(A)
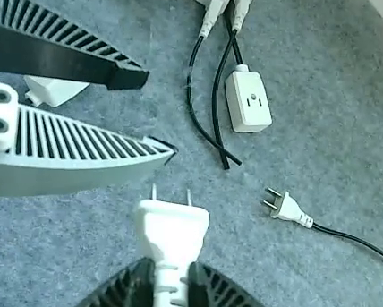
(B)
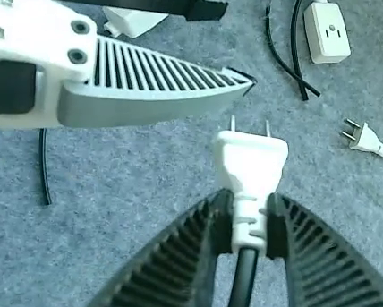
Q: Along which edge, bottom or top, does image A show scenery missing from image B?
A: Top.
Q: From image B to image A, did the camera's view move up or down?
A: Up.
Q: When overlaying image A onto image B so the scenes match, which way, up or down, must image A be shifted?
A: Up.
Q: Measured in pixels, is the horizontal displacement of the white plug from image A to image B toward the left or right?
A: Right.
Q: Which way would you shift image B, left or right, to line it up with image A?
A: Left.
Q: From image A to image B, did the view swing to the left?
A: Yes.
